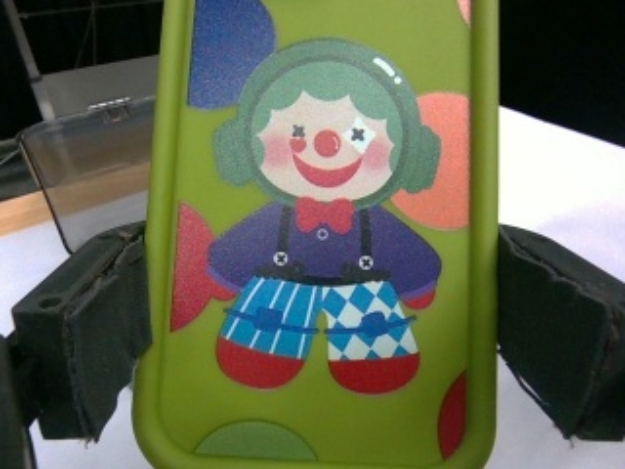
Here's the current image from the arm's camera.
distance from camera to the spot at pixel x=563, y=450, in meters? Maybe 0.212m.
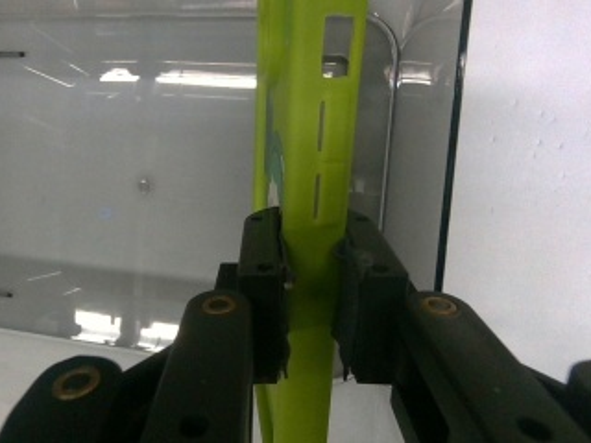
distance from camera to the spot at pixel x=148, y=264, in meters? Maybe 0.193m.
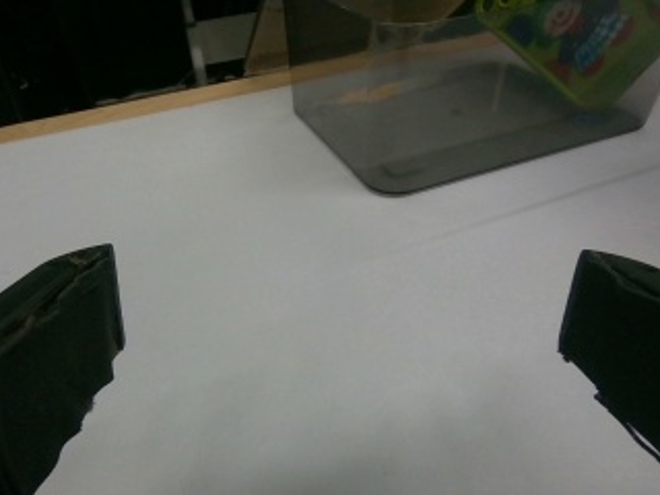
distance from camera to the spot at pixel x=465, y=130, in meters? Maybe 0.266m.
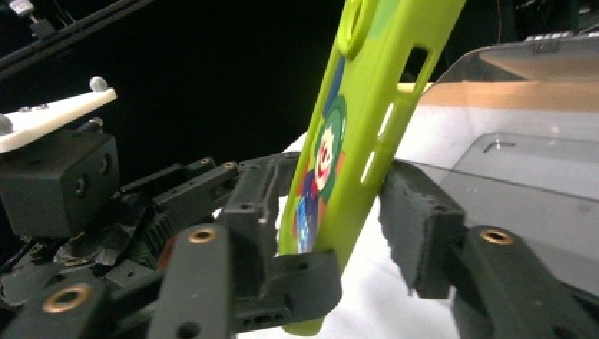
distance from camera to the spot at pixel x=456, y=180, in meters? Maybe 0.192m.
